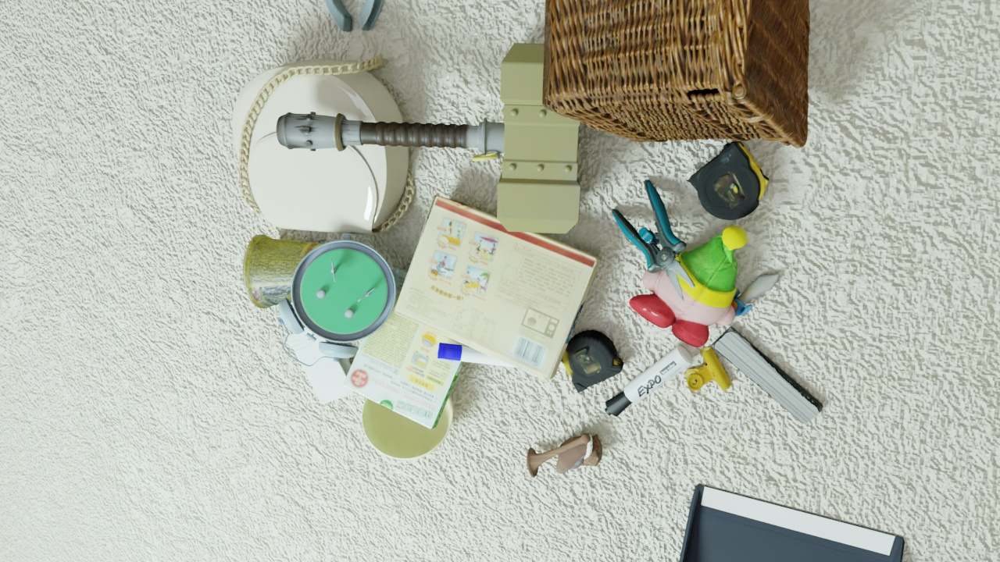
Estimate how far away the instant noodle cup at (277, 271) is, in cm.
94.8
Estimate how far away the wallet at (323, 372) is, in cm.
101.2
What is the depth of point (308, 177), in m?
0.832
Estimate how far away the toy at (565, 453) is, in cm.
90.9
